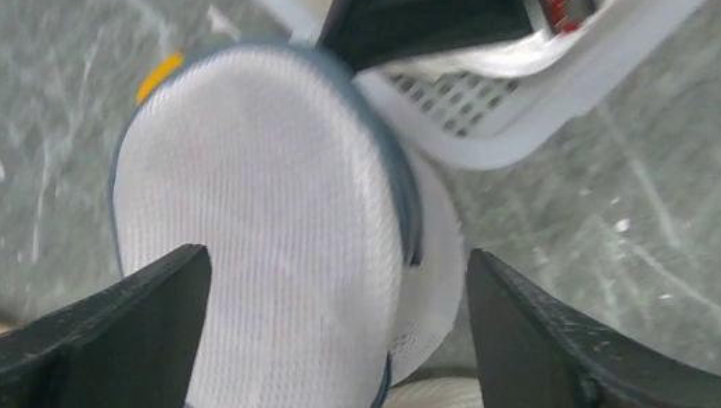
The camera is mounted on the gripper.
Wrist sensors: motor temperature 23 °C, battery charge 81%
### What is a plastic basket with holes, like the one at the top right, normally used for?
It is normally used for holding and carrying small items.

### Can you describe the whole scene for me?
A white, mesh-like item with grey-blue edging and a small yellow part sits on a scuffed grey surface. Behind it is a white plastic basket with holes in it, and a black object reaches in from the top. Two dark gripper fingers show at the lower left and lower right.

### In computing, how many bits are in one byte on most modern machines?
Eight bits

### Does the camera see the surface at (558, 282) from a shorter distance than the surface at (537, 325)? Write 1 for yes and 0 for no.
0

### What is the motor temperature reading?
The motor temperature is 23 °C.

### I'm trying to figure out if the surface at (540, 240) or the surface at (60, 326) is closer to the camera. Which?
The surface at (60, 326).

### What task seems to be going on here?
Handling a white mesh item

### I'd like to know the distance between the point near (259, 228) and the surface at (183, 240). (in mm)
33 mm.

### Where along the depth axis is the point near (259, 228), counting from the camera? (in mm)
221 mm.

